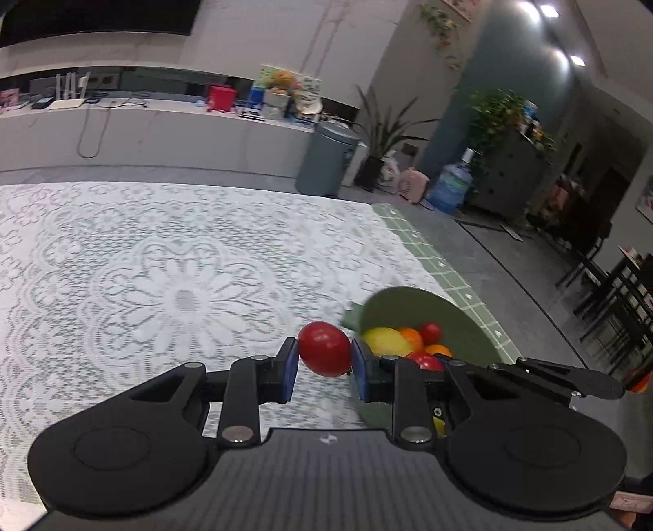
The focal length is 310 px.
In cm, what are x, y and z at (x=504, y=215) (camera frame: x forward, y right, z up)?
(294.8, 195.9, 64.0)

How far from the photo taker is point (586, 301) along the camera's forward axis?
2.008 metres

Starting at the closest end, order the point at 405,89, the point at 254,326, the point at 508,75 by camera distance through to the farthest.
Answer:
1. the point at 254,326
2. the point at 405,89
3. the point at 508,75

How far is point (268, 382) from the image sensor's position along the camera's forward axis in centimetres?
10.1

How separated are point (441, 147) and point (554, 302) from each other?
163.0cm

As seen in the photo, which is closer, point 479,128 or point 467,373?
point 467,373

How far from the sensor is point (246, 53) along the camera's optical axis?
4.342 feet

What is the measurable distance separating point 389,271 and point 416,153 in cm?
215.7

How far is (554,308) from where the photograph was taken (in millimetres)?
1900

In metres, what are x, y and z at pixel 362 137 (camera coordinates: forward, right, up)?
(1.954, 0.236, 0.932)

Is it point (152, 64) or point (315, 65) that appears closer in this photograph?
point (152, 64)

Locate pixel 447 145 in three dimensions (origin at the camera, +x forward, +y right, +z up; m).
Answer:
(2.359, 1.048, 1.114)

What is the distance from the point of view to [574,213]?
12.235ft

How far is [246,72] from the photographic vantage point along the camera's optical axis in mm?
1408

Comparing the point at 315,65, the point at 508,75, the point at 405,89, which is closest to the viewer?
the point at 315,65

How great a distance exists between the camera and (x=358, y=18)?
1.379 meters

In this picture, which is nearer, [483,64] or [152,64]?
[152,64]

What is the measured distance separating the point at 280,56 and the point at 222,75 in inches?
13.67

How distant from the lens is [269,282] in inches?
15.77

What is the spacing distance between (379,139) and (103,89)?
1762 millimetres

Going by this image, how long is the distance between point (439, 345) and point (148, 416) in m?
0.352

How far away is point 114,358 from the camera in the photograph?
0.767 feet

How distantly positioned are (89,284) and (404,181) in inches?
87.37
